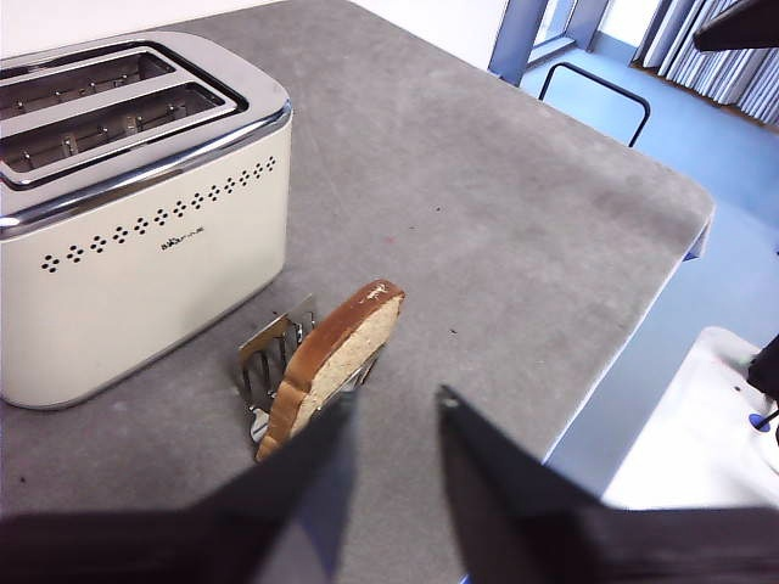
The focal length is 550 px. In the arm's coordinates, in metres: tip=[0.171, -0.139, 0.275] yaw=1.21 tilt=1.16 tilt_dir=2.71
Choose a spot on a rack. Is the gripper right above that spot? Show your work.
Rack: pixel (272, 347)
Going straight down, the gripper lands: below the image
Offset right in the image ≈ -0.068 m
Offset up in the image ≈ 0.225 m
Image right, in the arm's axes = (cos(yaw), sin(yaw)) = (cos(1.21), sin(1.21)) = (0.353, 0.936)
Image up, in the arm's axes = (-sin(yaw), cos(yaw)) = (-0.936, 0.353)
Move = offset right * image right + offset up * image up = -0.068 * (0.353, 0.936) + 0.225 * (-0.936, 0.353) = (-0.235, 0.016) m
New position = tip + move = (0.171, -0.139) + (-0.235, 0.016) = (-0.064, -0.123) m
Length of the move = sqrt((-0.235)^2 + 0.016^2) = 0.236 m
Lined up (within 0.02 m)? 0.236 >= 0.02, so no
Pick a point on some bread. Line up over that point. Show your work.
Bread: pixel (347, 347)
Going straight down, the gripper lands: below the image
Offset right in the image ≈ -0.008 m
Offset up in the image ≈ 0.134 m
Image right, in the arm's axes = (cos(yaw), sin(yaw)) = (cos(1.21), sin(1.21)) = (0.353, 0.936)
Image up, in the arm's axes = (-sin(yaw), cos(yaw)) = (-0.936, 0.353)
Move = offset right * image right + offset up * image up = -0.008 * (0.353, 0.936) + 0.134 * (-0.936, 0.353) = (-0.128, 0.040) m
New position = tip + move = (0.171, -0.139) + (-0.128, 0.040) = (0.043, -0.099) m
Length of the move = sqrt((-0.128)^2 + 0.040^2) = 0.134 m
Lined up already (within 0.02 m)? 0.134 >= 0.02, so no
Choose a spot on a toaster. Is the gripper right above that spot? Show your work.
Toaster: pixel (135, 220)
Going straight down, the gripper lands: below the image
Offset right in the image ≈ -0.139 m
Offset up in the image ≈ 0.187 m
Image right, in the arm's axes = (cos(yaw), sin(yaw)) = (cos(1.21), sin(1.21)) = (0.353, 0.936)
Image up, in the arm's axes = (-sin(yaw), cos(yaw)) = (-0.936, 0.353)
Move = offset right * image right + offset up * image up = -0.139 * (0.353, 0.936) + 0.187 * (-0.936, 0.353) = (-0.224, -0.064) m
New position = tip + move = (0.171, -0.139) + (-0.224, -0.064) = (-0.053, -0.203) m
Length of the move = sqrt((-0.224)^2 + (-0.064)^2) = 0.233 m
Lined up (within 0.02 m)? 0.233 >= 0.02, so no
